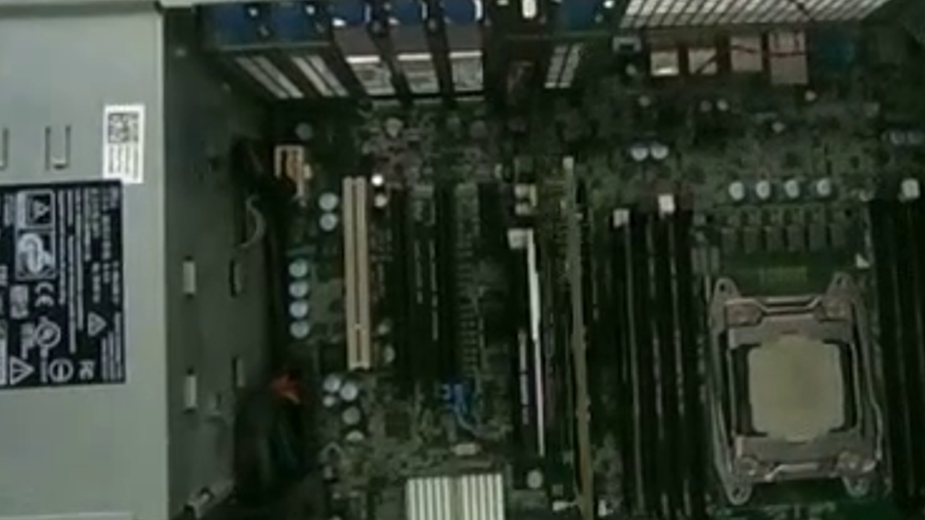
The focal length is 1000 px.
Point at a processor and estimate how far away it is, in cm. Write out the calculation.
Pixel: (798, 385)
Endpoints: (791, 334), (801, 442)
Apparent size = √((801 - 791)² + (442 - 334)²) = 108 px
Real size ≈ 4.9 cm
Depth = focal length · real size / apparent size = 1000 · 4.9 / 108 = 45.4 cm
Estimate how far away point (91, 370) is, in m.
0.311
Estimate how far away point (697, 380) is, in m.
0.459
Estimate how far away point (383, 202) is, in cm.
45.5
